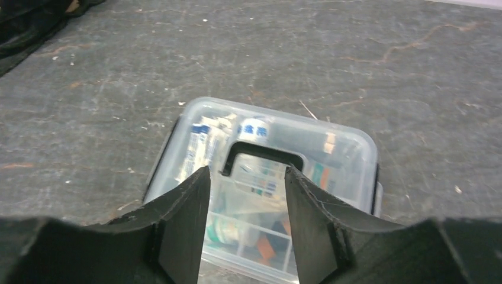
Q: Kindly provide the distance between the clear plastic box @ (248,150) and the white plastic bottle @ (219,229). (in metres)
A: 0.084
